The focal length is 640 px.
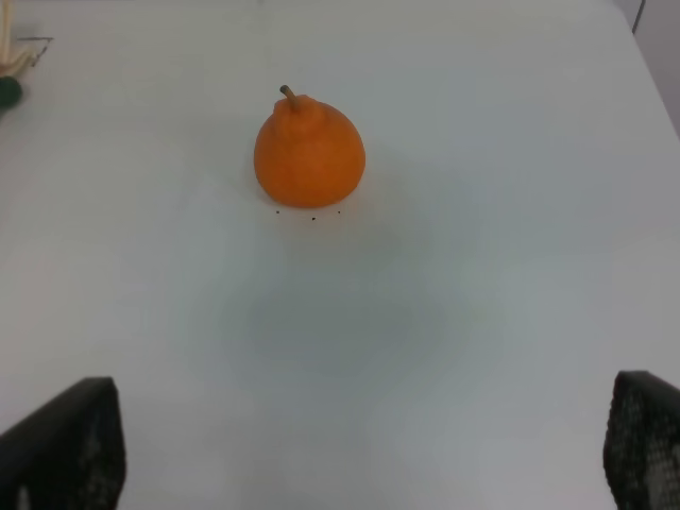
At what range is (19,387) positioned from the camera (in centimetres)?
41.3

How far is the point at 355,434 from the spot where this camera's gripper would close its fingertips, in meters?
0.275

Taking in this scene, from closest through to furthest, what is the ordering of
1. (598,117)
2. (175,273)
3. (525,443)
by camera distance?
(525,443), (175,273), (598,117)

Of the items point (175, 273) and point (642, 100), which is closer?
point (175, 273)

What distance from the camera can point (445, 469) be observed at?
37.0 centimetres

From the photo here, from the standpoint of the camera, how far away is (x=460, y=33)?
2.105ft

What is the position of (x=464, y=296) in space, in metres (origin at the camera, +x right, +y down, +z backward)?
(0.088, 0.026, -0.443)

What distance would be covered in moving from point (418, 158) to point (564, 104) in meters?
0.147

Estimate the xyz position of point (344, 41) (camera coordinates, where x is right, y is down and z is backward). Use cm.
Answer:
(0.7, -21.6, -64.0)

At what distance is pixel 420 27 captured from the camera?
65.1 centimetres

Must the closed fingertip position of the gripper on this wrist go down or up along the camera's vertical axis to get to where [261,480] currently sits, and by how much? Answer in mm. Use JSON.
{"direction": "down", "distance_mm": 96}

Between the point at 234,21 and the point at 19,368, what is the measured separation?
0.414m

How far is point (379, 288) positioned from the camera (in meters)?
0.451

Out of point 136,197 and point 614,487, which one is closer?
point 614,487

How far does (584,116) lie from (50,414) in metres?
0.546

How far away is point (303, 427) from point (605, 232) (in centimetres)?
26.4

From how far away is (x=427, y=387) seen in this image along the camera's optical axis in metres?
0.402

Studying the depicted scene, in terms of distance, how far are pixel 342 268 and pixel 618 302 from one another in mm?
190

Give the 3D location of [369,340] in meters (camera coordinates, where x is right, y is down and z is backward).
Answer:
(0.021, 0.054, -0.424)

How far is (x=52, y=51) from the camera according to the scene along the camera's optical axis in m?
0.647

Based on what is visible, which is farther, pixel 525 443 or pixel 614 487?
pixel 525 443

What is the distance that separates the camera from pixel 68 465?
0.096m

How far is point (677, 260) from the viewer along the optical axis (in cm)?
45.6

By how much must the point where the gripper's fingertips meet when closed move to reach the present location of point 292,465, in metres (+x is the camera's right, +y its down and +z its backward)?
(-0.031, 0.090, -0.254)

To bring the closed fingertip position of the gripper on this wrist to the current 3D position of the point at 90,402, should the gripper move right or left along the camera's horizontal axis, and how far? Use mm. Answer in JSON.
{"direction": "left", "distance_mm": 44}

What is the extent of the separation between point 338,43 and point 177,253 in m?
0.291

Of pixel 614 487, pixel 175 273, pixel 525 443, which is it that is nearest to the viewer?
pixel 614 487
